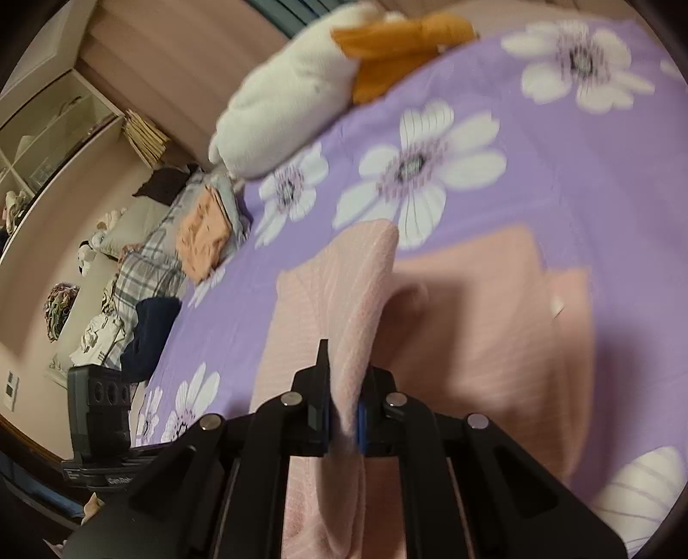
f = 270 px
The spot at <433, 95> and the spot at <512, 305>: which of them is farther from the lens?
the spot at <433, 95>
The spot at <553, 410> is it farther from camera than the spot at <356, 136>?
no
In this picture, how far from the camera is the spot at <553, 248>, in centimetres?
13.2 centimetres
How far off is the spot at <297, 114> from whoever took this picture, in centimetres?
39.0 centimetres
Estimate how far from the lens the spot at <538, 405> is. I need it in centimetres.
8.9 centimetres
